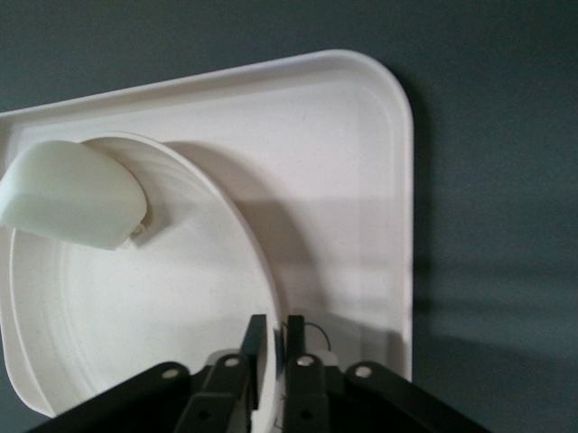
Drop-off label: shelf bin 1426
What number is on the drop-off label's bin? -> Bin 1426
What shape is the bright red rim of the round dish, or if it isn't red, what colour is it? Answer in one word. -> White
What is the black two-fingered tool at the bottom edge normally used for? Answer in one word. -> Gripping
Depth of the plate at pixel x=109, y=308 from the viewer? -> 21.9 cm
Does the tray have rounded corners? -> Yes, it does.
